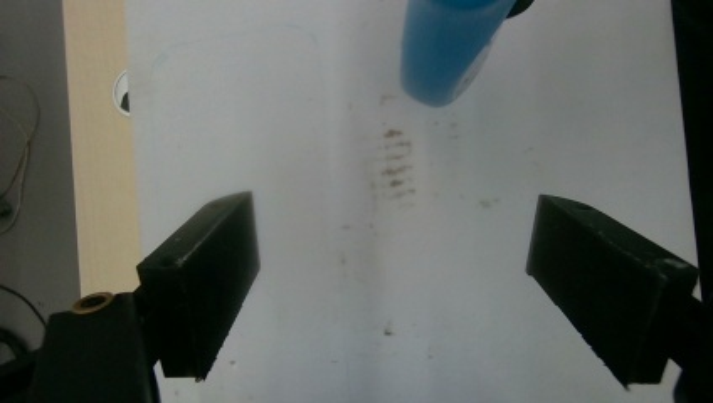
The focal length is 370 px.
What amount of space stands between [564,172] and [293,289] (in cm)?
26.2

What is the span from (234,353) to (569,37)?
0.418 metres

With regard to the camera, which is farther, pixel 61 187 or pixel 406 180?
pixel 61 187

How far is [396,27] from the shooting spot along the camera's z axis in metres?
0.333

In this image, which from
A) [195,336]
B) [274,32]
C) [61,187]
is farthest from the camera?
[61,187]

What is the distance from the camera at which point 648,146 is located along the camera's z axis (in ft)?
0.988

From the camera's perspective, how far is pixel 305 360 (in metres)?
0.340

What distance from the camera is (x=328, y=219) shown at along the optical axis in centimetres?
33.9

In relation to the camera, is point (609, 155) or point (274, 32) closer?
point (609, 155)

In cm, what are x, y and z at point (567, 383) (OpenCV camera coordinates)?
(17.9, 15.4, 30.7)

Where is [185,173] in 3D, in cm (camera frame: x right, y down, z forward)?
(-17.0, -2.8, 36.1)

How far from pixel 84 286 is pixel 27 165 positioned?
1208 mm

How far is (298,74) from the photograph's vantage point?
1.134 feet

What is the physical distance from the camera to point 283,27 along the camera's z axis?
0.349 m

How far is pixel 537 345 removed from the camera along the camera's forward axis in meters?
0.311

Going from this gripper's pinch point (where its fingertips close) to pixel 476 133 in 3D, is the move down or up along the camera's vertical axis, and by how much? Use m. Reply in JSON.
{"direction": "up", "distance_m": 0.068}

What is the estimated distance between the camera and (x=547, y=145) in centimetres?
31.2

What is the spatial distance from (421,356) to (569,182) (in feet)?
0.652

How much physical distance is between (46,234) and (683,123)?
5.270 ft

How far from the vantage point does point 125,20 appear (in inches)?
14.81

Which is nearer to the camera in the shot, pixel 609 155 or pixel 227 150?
pixel 609 155

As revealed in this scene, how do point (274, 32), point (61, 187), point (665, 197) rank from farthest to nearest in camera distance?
1. point (61, 187)
2. point (274, 32)
3. point (665, 197)

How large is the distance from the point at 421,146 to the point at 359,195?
0.071 m

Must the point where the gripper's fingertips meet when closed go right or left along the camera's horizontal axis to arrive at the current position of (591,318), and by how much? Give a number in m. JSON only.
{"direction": "right", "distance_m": 0.042}

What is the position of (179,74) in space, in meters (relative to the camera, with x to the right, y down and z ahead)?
(-0.178, -0.128, 0.364)

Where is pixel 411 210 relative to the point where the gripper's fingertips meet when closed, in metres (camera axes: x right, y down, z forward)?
(0.039, 0.000, 0.215)

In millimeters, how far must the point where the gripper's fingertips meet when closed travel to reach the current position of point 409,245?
220
